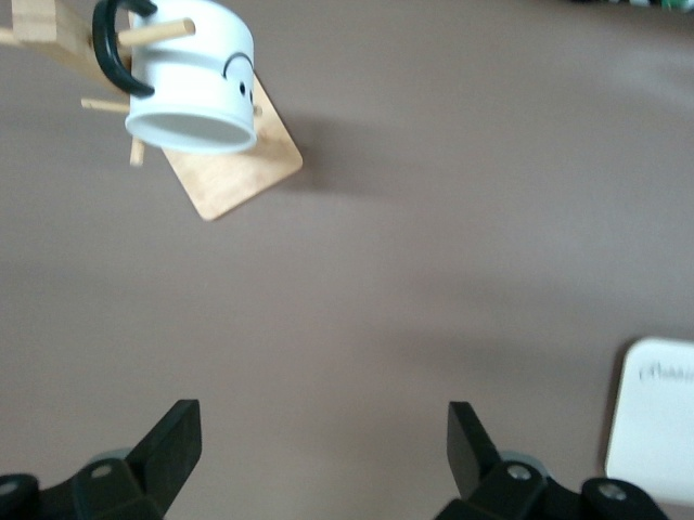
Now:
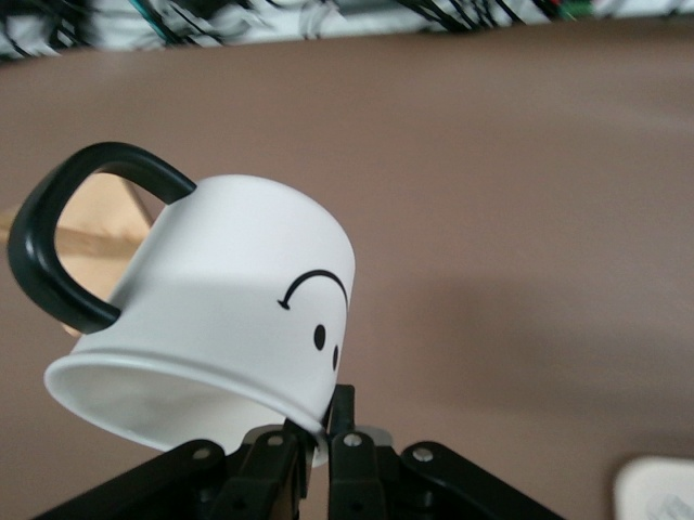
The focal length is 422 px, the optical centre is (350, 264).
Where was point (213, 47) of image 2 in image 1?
out of view
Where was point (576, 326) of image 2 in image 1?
[619, 250]
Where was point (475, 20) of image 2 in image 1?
out of view
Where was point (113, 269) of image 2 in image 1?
[248, 164]
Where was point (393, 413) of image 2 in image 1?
[481, 300]
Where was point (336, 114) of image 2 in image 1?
[465, 54]
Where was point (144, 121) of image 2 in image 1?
[280, 25]
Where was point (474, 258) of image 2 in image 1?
[558, 192]
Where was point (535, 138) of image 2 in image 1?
[618, 104]
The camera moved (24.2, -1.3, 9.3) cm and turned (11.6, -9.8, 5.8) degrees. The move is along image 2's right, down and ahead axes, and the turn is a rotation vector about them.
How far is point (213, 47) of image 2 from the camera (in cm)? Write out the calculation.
Match in image 1: out of view, so can't triangulate
Depth by eye ≈ 51.8 cm
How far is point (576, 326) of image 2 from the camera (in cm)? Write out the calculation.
Match in image 1: (619, 250)
Lens distortion: small
With the camera's turn undone = (619, 250) rotated by (-11.6, 9.8, -5.8) degrees = (738, 305)
Shift in x = 738 − 576 = 162 px
Pixels from centre = 738 − 350 = 388 px
Depth = (focal length × move right − pixels from centre × move ahead) / shift = (422 × 24.2 − 388 × 9.3) / 162 = (10212.4 − 3608.4) / 162 = 6604 / 162 = 40.8 cm
